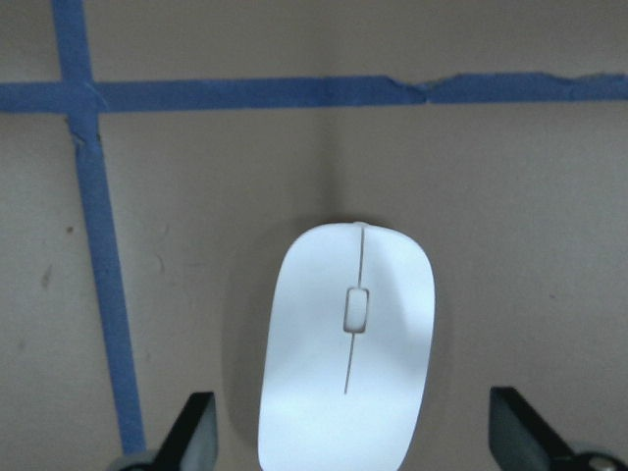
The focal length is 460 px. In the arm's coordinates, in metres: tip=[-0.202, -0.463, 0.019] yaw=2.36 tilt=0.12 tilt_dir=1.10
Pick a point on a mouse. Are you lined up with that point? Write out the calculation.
Mouse: at (348, 343)
Going straight down, the gripper lands at: (347, 391)
Gap right in the picture ≈ 0.000 m
Gap up in the picture ≈ 0.018 m
Picture right, in the arm's axes = (cos(yaw), sin(yaw)) = (cos(2.36), sin(2.36)) = (-0.710, 0.704)
Picture up, in the arm's axes = (-sin(yaw), cos(yaw)) = (-0.704, -0.710)
Move = gap right · picture right + gap up · picture up = 0.000 · (-0.710, 0.704) + 0.018 · (-0.704, -0.710) = (-0.013, -0.013) m
New position = tip + move = (-0.202, -0.463) + (-0.013, -0.013) = (-0.215, -0.476) m
Distance to move = √((-0.013)² + (-0.013)²) = 0.018 m
Lined up (within 0.02 m)? 0.018 < 0.02, so yes
